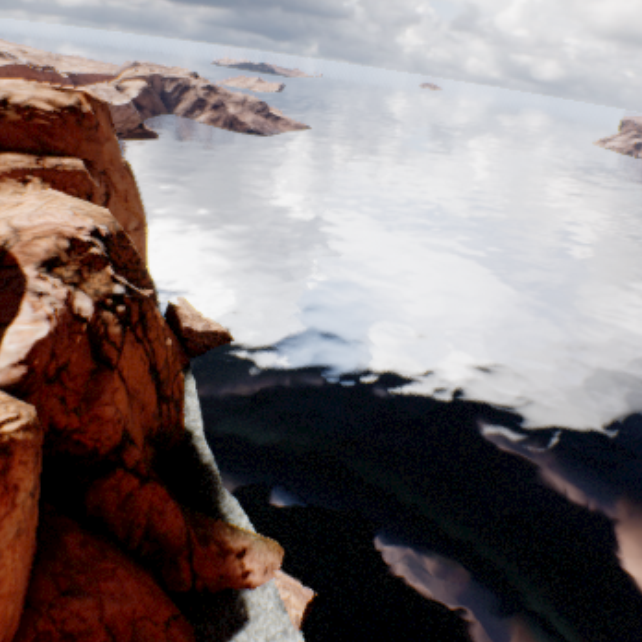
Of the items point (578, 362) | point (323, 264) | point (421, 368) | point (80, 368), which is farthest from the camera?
point (323, 264)

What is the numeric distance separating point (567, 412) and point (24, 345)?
42912 millimetres

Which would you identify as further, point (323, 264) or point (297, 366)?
point (323, 264)

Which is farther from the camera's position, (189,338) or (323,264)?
(323,264)

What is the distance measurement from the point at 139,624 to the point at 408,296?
4794 cm

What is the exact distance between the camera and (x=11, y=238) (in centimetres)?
2945

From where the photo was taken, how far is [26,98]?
142ft

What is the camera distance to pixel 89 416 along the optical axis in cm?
2713

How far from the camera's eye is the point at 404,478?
41.4m

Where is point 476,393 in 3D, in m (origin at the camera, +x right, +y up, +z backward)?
(13.33, -5.76, -51.82)

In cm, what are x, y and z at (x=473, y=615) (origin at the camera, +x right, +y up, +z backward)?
(793, -1488, -3331)

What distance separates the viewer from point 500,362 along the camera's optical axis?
57138 millimetres

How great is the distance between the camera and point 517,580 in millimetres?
35628

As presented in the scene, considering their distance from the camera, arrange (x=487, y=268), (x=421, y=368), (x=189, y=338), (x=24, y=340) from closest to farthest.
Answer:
(x=24, y=340) → (x=189, y=338) → (x=421, y=368) → (x=487, y=268)

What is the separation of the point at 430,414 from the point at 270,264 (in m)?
29.9

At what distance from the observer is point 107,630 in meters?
24.5

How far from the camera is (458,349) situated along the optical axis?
58.2 metres

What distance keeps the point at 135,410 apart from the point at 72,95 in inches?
1173

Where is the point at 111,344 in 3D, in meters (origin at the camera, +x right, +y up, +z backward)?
(-10.11, -0.88, -29.06)

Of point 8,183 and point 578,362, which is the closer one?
point 8,183

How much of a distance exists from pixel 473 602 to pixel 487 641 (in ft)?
6.83

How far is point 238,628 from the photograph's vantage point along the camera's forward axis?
29705mm

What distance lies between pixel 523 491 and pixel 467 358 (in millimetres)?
16845
